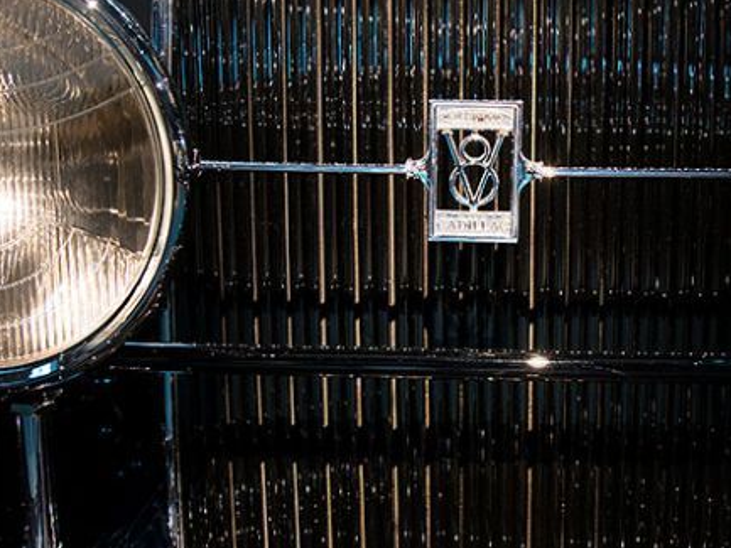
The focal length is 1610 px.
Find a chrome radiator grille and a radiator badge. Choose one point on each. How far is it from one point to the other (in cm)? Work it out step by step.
Chrome radiator grille: at (481, 36), depth ~ 126.8 cm
Radiator badge: at (473, 171), depth ~ 124.5 cm
Offset in the image plane ~ 10.7 cm
Depth offset = 126.8 - 124.5 = 2.3 cm
Straight-line distance = sqrt(offset in the image plane**2 + depth offset**2) = sqrt(10.7**2 + 2.3**2) = 10.9 cm
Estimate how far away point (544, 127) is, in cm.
127.2
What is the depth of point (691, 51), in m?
1.274
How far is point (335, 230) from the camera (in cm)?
130.1
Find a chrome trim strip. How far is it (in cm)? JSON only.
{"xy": [524, 174], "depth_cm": 124.8}
